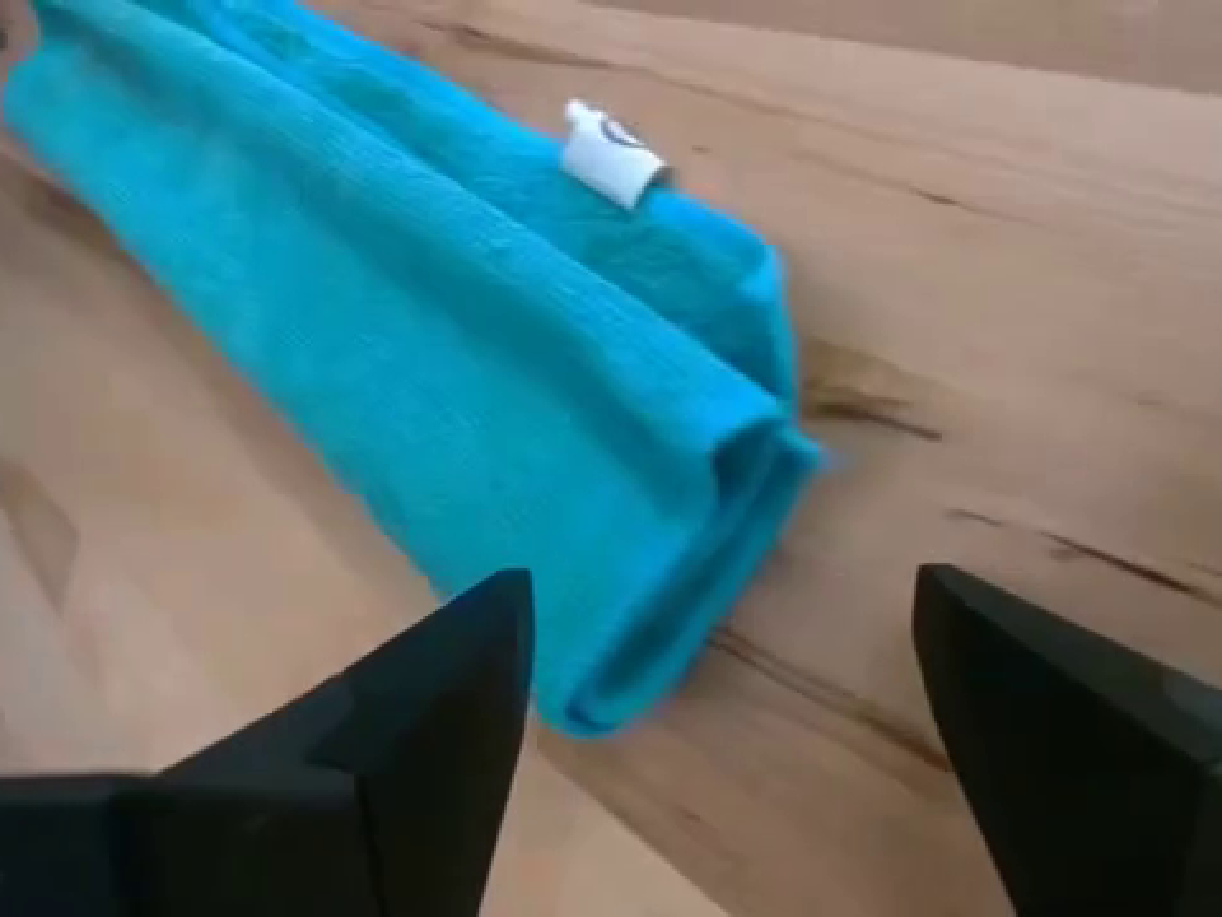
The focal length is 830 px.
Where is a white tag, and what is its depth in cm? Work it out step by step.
Position in the image: (612, 154)
Edges: (588, 187), (628, 131)
Size in pixels = sqrt((628 - 588)**2 + (187 - 131)**2) = 69 px
Real size ~ 1.2 cm
Distance from the camera = focal length * real size / size in pixels = 830 * 1.2 / 69 = 14.4 cm
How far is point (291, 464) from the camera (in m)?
0.205
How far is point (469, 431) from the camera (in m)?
0.154
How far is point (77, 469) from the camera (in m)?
0.273
